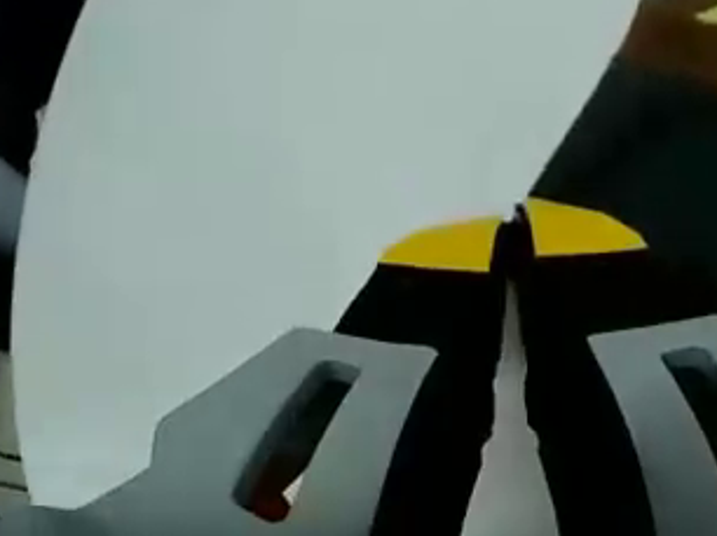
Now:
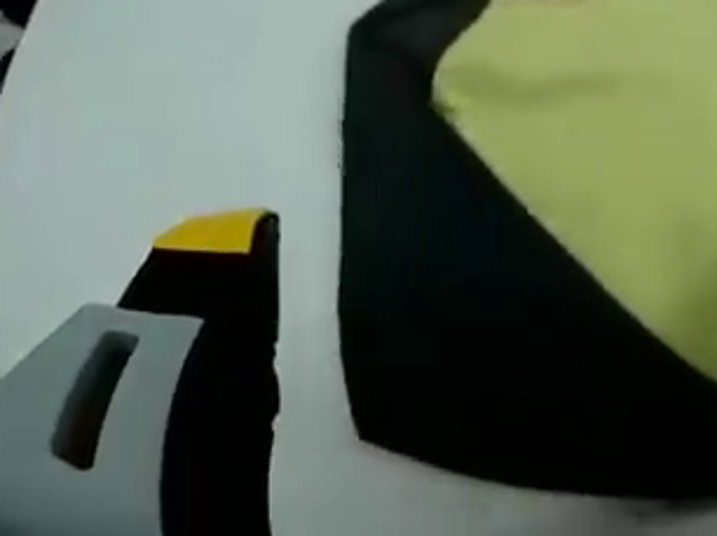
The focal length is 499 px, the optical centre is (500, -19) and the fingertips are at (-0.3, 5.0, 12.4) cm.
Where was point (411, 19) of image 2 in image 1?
[645, 174]
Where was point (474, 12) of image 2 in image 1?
out of view
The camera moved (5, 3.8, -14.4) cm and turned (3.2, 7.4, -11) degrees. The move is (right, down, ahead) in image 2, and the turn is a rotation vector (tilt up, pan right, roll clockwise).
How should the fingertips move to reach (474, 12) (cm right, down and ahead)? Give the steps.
In image 1: out of view, so can't triangulate
Depth by eye ≈ 25.6 cm
Right of the camera = (x − centre x) × depth ÷ focal length = (474 − 500) × 25.6 ÷ 499 = -1.3 cm
Down from the camera = (y − centre y) × depth ÷ focal length = (12 − (-19)) × 25.6 ÷ 499 = 1.6 cm
Offset = (right, down, depth) − fingertips = (-1.3, 1.6, 25.6) − (-0.3, 5.0, 12.4) = (-1.0, -3.4, 13.2) cm
Between the fingers? no
